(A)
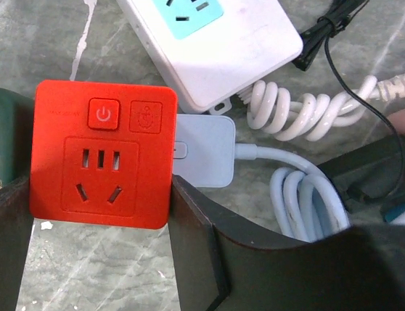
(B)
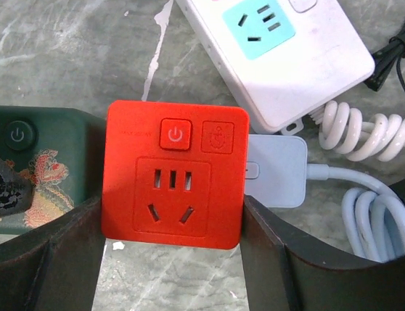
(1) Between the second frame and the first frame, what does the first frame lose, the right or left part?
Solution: left
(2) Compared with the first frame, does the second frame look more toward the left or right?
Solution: left
